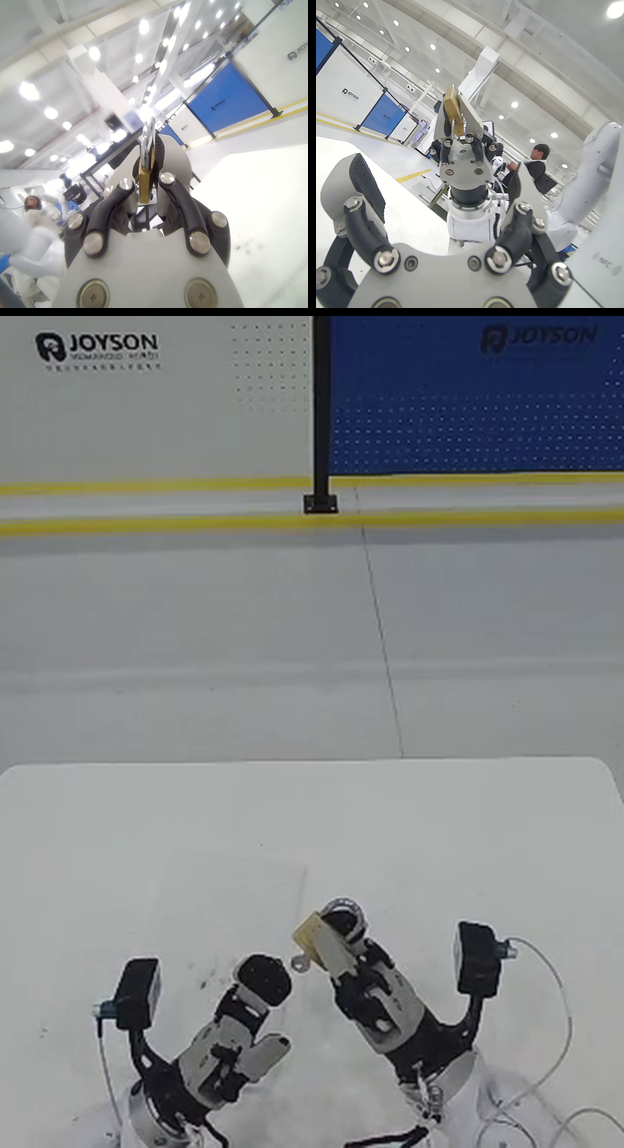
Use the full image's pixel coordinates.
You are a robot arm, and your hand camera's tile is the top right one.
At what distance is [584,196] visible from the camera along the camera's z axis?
417 mm

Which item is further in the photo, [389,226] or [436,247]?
[436,247]

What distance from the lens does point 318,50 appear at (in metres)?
1.488

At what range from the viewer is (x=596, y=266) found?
0.621 feet

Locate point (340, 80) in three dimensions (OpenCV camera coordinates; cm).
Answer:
(-201.0, -115.9, 200.8)

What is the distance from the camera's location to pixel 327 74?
1.770 meters

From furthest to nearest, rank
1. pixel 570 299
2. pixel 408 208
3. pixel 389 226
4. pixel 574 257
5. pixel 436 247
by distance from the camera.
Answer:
1. pixel 408 208
2. pixel 436 247
3. pixel 389 226
4. pixel 574 257
5. pixel 570 299

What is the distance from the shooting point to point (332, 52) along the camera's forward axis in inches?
65.47

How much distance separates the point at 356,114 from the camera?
2.752 metres

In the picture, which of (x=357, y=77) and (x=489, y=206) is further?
(x=357, y=77)

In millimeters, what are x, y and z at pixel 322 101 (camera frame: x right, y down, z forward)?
(-2260, -830, 1929)

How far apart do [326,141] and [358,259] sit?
0.465 m

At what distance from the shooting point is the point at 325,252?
0.178 m

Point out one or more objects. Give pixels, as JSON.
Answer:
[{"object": "key", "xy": [453, 127]}]

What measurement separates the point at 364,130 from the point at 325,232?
12.554 feet

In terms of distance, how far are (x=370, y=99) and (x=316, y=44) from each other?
4.745 ft

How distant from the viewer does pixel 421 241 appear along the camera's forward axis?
1.265ft

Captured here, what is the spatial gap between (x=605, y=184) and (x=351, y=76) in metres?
3.152
